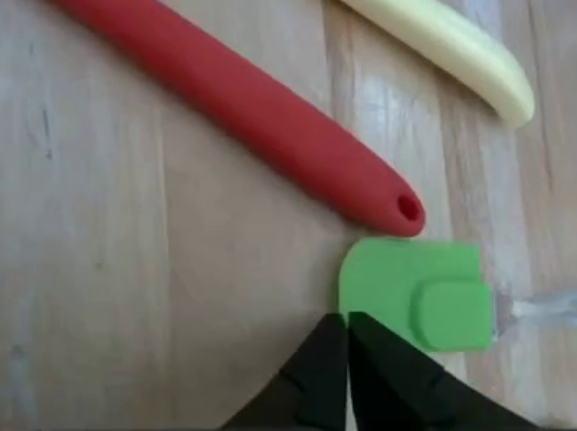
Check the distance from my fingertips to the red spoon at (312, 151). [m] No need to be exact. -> Approx. 0.04 metres.
